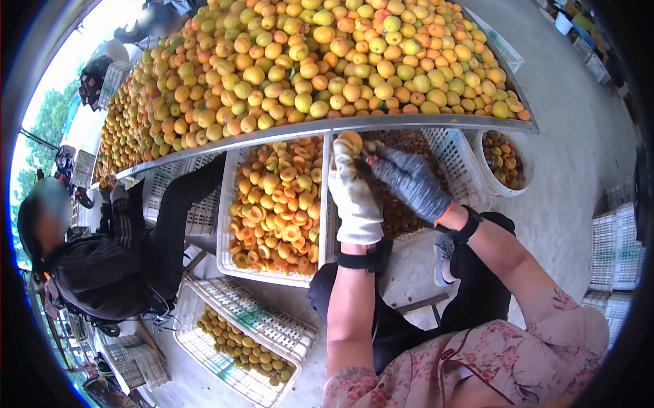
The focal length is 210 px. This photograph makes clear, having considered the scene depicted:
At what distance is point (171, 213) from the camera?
498 millimetres

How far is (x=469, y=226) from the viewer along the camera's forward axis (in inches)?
9.79

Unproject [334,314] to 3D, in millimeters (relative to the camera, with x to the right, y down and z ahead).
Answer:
(5, 188, 286)

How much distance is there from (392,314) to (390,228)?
13.93 inches

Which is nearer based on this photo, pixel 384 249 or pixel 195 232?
pixel 384 249

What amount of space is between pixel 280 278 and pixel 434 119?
54.3 cm

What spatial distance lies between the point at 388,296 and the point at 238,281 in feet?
2.104

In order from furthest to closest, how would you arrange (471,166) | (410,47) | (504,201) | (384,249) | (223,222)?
(504,201)
(223,222)
(471,166)
(410,47)
(384,249)

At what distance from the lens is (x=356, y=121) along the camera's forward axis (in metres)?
0.388

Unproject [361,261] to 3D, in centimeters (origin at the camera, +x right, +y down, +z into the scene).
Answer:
(4.2, 9.5, 28.2)

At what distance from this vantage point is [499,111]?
0.332 m

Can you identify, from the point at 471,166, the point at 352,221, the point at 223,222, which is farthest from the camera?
the point at 223,222

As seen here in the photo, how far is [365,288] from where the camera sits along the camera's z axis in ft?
0.935

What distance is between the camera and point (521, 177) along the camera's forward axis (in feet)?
1.576

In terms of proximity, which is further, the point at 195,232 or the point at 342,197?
the point at 195,232

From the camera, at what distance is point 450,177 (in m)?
0.673

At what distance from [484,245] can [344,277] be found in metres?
0.218

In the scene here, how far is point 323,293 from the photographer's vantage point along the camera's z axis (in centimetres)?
32.8

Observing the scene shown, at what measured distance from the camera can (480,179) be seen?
0.488m

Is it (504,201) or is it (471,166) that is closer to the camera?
(471,166)

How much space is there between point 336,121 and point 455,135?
0.396m

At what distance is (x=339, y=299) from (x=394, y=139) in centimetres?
68.8

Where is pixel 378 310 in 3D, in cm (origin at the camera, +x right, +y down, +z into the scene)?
(8.7, 21.8, 34.2)
